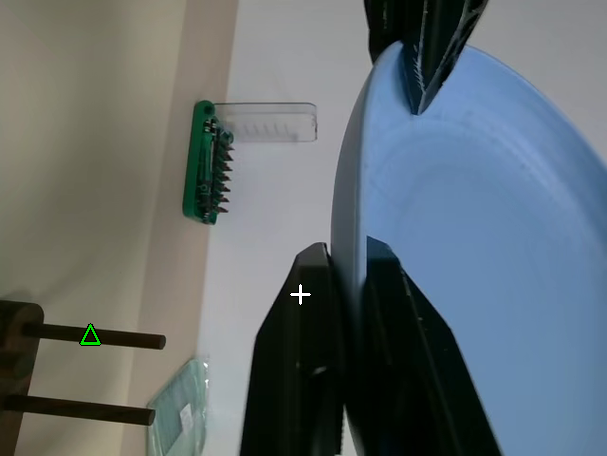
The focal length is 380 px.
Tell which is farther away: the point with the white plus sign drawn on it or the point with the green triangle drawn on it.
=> The point with the green triangle drawn on it is further.
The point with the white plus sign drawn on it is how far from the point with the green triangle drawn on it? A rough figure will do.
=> approx 19 cm
